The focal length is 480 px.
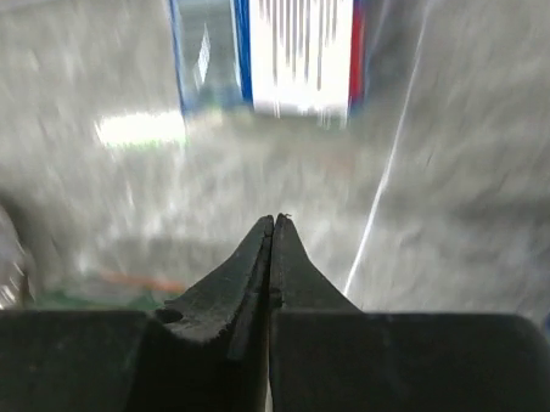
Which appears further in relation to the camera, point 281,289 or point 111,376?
point 281,289

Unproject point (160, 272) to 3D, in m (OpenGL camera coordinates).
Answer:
(-0.063, -0.037, -0.270)

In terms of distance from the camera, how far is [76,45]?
26.4 cm

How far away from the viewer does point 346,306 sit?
0.276ft

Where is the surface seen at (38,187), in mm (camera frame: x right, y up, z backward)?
(-139, 11, -283)

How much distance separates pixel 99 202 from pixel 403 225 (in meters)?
0.168

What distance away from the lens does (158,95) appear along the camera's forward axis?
0.255 meters

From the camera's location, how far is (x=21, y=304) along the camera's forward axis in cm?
27.0

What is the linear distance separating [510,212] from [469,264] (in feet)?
0.102

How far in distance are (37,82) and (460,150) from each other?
23.5 centimetres

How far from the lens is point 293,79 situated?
17.2 cm

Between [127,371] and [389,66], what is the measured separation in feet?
0.705

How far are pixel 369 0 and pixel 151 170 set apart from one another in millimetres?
144

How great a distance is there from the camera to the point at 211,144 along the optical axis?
252mm

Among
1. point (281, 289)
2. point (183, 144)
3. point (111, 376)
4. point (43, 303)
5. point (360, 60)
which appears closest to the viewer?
point (111, 376)

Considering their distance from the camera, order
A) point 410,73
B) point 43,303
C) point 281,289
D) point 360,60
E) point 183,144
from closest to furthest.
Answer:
point 281,289 < point 360,60 < point 410,73 < point 183,144 < point 43,303

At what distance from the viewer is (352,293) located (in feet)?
0.798

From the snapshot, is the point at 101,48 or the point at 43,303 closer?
the point at 101,48

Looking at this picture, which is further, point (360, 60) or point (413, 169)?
point (413, 169)

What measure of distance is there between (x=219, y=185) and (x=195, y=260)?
0.044 meters

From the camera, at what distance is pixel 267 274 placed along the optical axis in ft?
0.333

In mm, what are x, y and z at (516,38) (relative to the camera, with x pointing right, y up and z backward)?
(109, 76, -207)

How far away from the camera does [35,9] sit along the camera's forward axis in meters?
0.268
